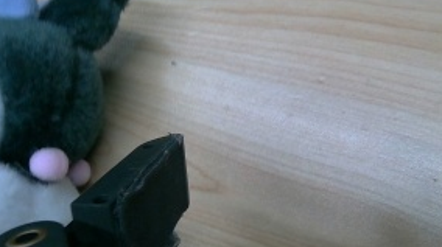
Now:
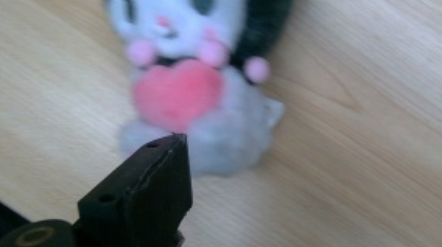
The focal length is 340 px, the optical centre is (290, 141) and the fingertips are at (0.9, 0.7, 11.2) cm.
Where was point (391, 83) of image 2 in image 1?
[252, 149]
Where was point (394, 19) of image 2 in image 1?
[241, 85]
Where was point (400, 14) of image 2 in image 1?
[246, 79]
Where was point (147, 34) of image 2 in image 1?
out of view
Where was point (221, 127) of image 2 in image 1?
out of view
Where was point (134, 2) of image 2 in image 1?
out of view
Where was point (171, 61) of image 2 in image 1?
out of view
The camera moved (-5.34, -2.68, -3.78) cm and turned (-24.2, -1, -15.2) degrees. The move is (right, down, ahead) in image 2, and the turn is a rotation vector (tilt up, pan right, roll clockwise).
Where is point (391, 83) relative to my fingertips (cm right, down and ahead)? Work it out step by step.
Same point in image 1: (252, 149)
Lens distortion: small
Corrected for the turn = (252, 149) rotated by (24.2, 1, 15.2) degrees = (274, -11)
Shift in x = 274 - 391 = -117 px
Pixels from centre = 274 - 290 = -16 px
Depth = (focal length × move right - pixels from centre × move ahead) / shift = (340 × (-5.34) - (-16) × (-3.78)) / (-117) = (-1815.6 - 60.48) / (-117) = -1876.08 / (-117) = 16.0 cm
Right of the camera = (x - centre x) × depth / focal length = (391 - 290) × 16.0 / 340 = 4.8 cm
Down from the camera = (y - centre y) × depth / focal length = (83 - 141) × 16.0 / 340 = -2.7 cm
Offset = (right, down, depth) - fingertips = (4.8, -2.7, 16.0) - (0.9, 0.7, 11.2) = (3.9, -3.4, 4.8) cm
Would the fingertips close on that exact spot? no
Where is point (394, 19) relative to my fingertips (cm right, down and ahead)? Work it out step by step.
Same point in image 1: (241, 85)
Lens distortion: small
Corrected for the turn = (241, 85) rotated by (24.2, 1, 15.2) degrees = (279, -96)
Shift in x = 279 - 394 = -115 px
Pixels from centre = 279 - 290 = -11 px
Depth = (focal length × move right - pixels from centre × move ahead) / shift = (340 × (-5.34) - (-11) × (-3.78)) / (-115) = (-1815.6 - 41.58) / (-115) = -1857.18 / (-115) = 16.1 cm
Right of the camera = (x - centre x) × depth / focal length = (394 - 290) × 16.1 / 340 = 4.9 cm
Down from the camera = (y - centre y) × depth / focal length = (19 - 141) × 16.1 / 340 = -5.8 cm
Offset = (right, down, depth) - fingertips = (4.9, -5.8, 16.1) - (0.9, 0.7, 11.2) = (4.0, -6.5, 4.9) cm
Would the fingertips close on that exact spot? no
